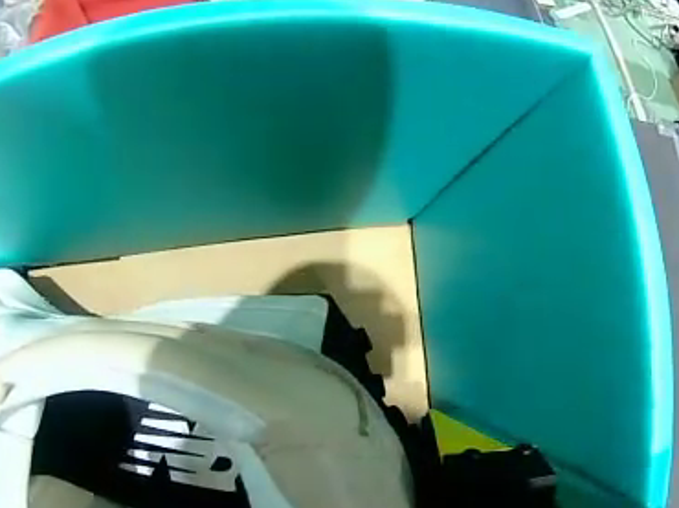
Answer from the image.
* **measured distance the spot at pixel (268, 68) to the spot at pixel (617, 309) (metres):** 0.08
* **depth at the spot at pixel (634, 83) (metres):** 1.24
* **the spot at pixel (492, 279) observed depth (metres):** 0.11
